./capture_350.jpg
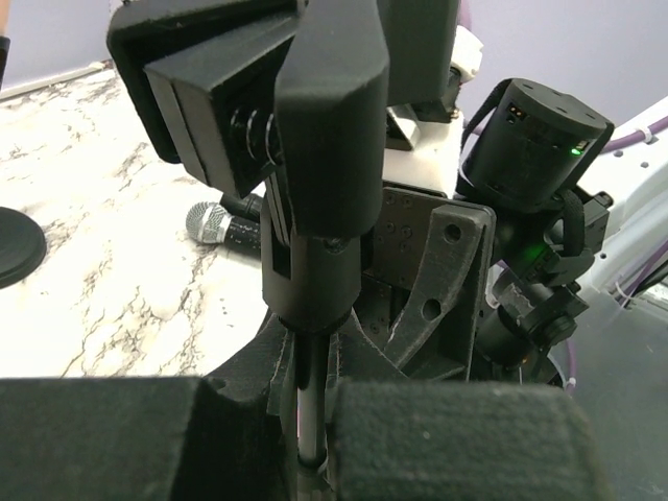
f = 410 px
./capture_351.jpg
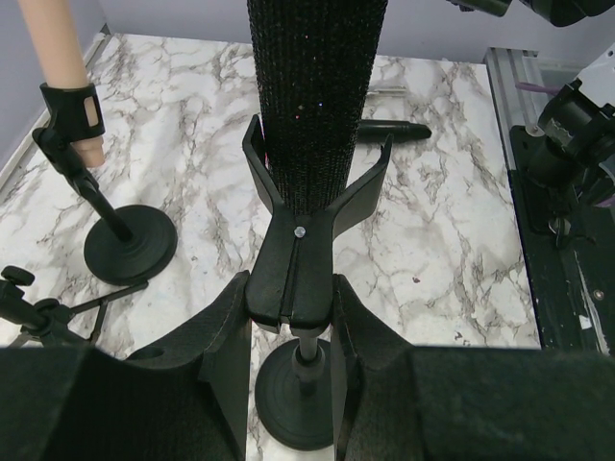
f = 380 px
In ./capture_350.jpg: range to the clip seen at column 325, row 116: 5.4 cm.
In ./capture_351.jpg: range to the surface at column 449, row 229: 50.2 cm.
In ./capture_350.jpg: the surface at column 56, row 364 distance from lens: 34.6 cm.
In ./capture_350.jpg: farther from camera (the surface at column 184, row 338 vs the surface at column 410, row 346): The surface at column 184, row 338.
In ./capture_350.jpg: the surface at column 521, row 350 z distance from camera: 47.2 cm.
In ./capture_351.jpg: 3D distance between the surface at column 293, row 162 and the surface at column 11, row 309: 28.6 cm.
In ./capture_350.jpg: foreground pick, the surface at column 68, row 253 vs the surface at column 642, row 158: The surface at column 642, row 158.
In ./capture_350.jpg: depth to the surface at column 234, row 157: 6.7 cm.
